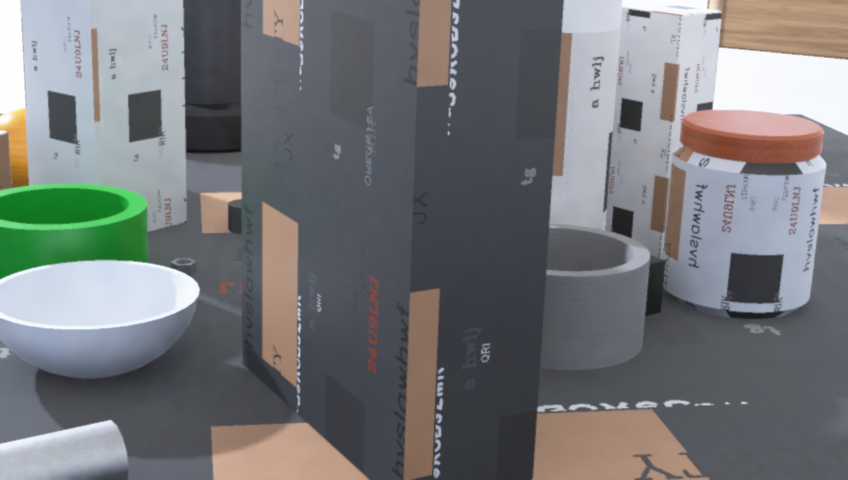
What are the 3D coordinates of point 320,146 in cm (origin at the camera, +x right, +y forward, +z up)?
(-4.1, 52.9, 3.7)

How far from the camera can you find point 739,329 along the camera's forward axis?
0.707 metres

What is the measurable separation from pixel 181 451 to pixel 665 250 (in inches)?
12.74

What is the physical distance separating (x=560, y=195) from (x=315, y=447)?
237 mm

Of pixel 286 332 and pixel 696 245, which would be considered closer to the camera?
pixel 286 332

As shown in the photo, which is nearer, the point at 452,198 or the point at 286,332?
the point at 452,198

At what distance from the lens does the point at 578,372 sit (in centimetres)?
64.1

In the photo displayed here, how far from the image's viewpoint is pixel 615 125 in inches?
32.32

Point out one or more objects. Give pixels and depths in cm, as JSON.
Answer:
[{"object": "nut", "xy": [185, 266], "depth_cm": 75.8}]

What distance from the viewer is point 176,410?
0.582 meters

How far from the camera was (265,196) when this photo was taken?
58.5 centimetres

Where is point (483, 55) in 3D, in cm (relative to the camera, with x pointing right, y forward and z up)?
(2.1, 46.4, 6.5)

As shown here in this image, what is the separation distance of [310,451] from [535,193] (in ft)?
0.486

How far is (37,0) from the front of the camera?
0.796m

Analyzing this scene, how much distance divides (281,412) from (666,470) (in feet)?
0.553

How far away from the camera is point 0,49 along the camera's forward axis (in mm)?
4022

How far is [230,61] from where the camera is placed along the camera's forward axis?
107.0 centimetres

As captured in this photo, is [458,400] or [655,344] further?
[655,344]
